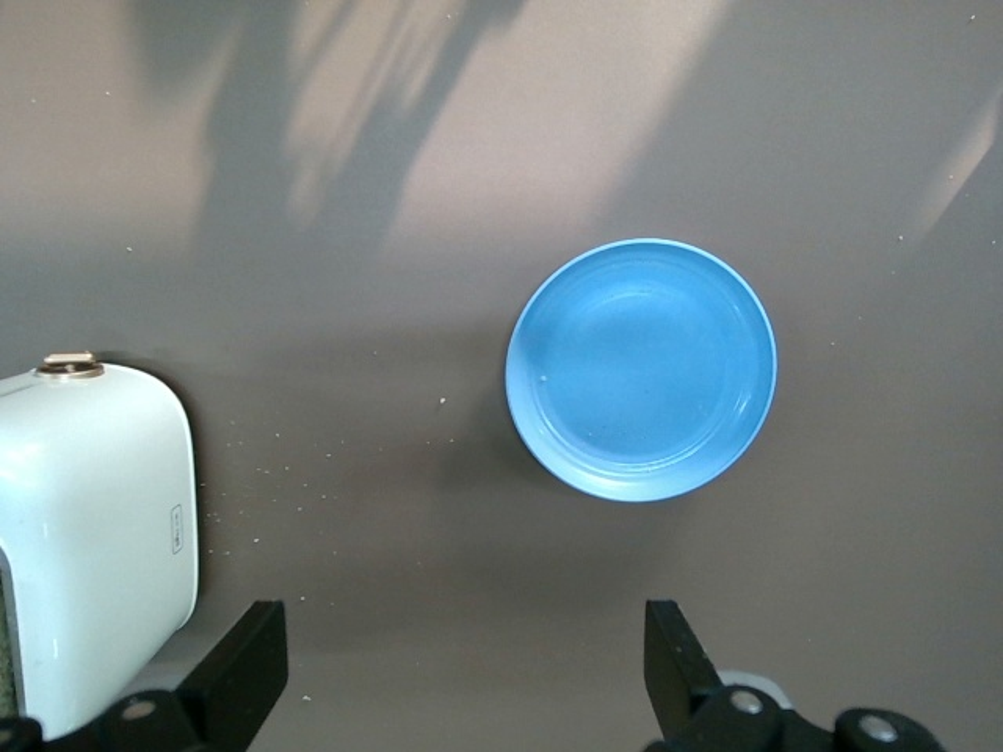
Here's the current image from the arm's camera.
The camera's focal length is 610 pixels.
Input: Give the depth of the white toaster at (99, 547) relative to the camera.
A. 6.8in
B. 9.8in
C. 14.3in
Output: C
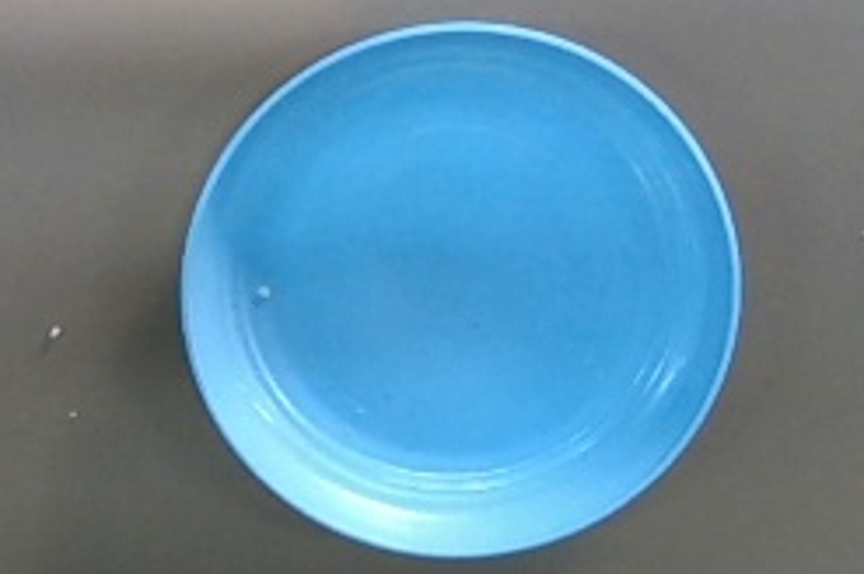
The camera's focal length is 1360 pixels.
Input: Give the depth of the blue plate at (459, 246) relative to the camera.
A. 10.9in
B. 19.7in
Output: B
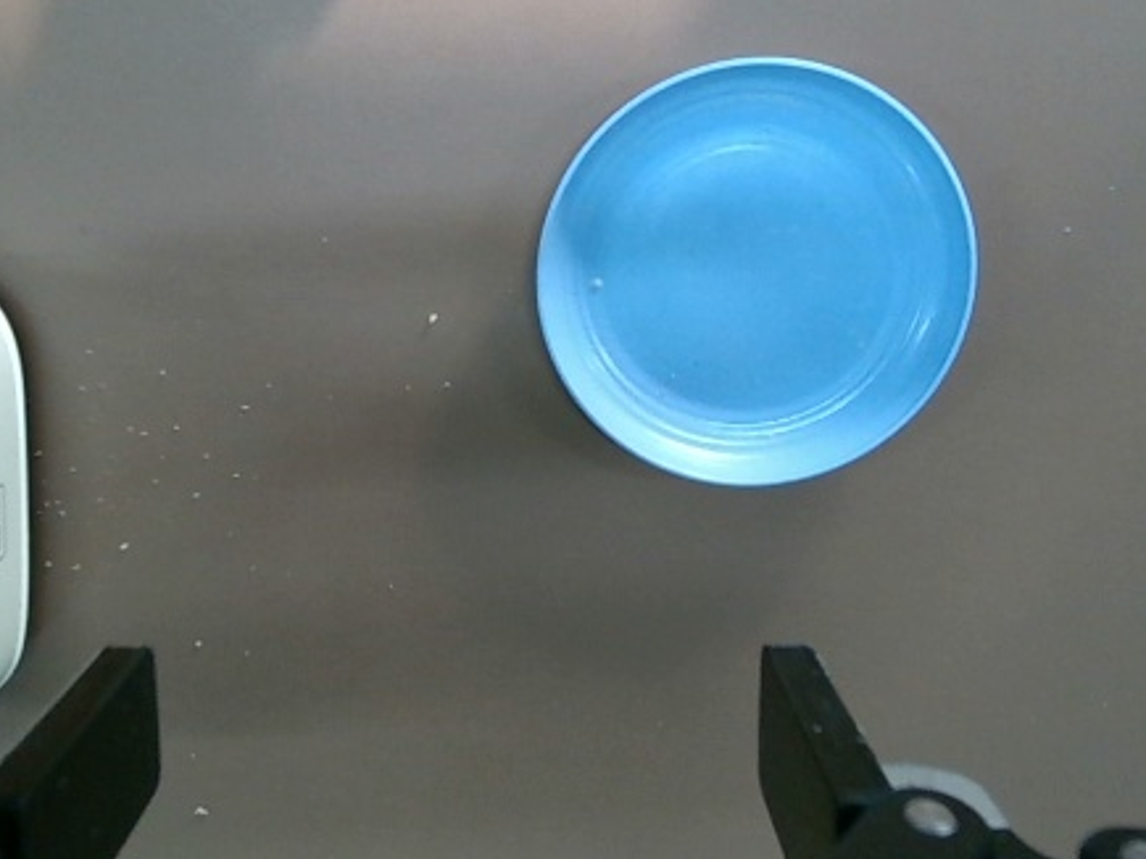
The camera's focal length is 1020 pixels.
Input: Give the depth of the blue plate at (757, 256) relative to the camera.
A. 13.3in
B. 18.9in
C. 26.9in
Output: B
